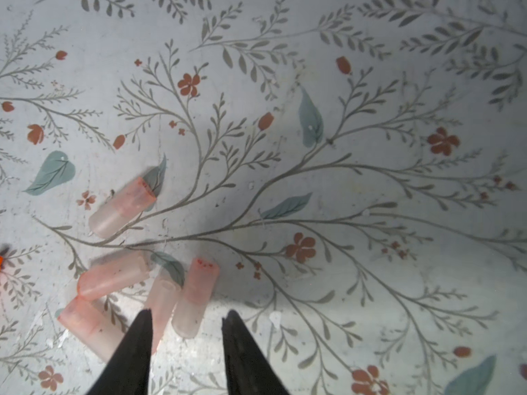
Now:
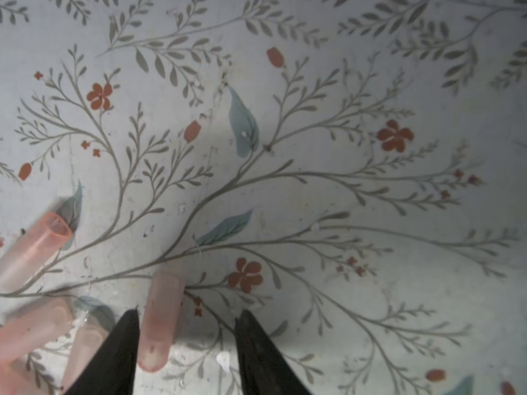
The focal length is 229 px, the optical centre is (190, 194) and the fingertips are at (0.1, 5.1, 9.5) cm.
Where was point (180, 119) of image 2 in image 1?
[256, 110]
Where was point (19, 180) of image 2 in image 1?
[113, 149]
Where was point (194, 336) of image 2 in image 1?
[251, 295]
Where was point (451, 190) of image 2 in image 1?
[489, 193]
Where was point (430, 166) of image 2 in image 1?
[472, 170]
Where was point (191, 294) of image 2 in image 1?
[252, 259]
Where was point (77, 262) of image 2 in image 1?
[156, 222]
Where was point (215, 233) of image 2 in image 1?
[278, 209]
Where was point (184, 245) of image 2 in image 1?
[250, 217]
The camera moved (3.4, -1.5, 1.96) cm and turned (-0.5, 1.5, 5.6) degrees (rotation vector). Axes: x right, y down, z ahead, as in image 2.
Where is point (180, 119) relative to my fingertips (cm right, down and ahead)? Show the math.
In image 1: (256, 110)
Lens distortion: small
Without the rotation = (256, 110) rotated by (0.5, -1.5, -5.6) degrees = (241, 103)
Shift in x = 241 - 180 = 61 px
Pixels from centre = 241 - 190 = 51 px
Depth = (focal length · move right - pixels from centre · move ahead) / shift = (229 · 3.4 - 51 · 1.96) / 61 = (778.6 - 99.96) / 61 = 678.64 / 61 = 11.1 cm
Right of the camera ≈ -0.5 cm
Down from the camera ≈ -3.4 cm
From the fingertips = (right, down, depth) - fingertips = (-0.5, -3.4, 11.1) - (0.1, 5.1, 9.5) = (-0.6, -8.5, 1.6) cm
If I closed now, would that point be between the fingertips? no
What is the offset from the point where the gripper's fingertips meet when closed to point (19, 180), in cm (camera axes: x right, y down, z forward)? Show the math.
In image 1: (113, 149)
Lens distortion: small
Without the rotation = (113, 149) rotated by (0.5, -1.5, -5.6) degrees = (102, 155)
Shift in x = 102 - 19 = 83 px
Pixels from centre = 102 - 190 = -88 px
Depth = (focal length · move right - pixels from centre · move ahead) / shift = (229 · 3.4 - (-88) · 1.96) / 83 = (778.6 - (-172.48)) / 83 = 951.08 / 83 = 11.5 cm
Right of the camera = (x - centre x) · depth / focal length = (19 - 190) · 11.5 / 229 = -8.6 cm
Down from the camera = (y - centre y) · depth / focal length = (180 - 194) · 11.5 / 229 = -0.7 cm
From the fingertips = (right, down, depth) - fingertips = (-8.6, -0.7, 11.5) - (0.1, 5.1, 9.5) = (-8.7, -5.8, 2.0) cm
If I closed now, would that point be between the fingertips? no
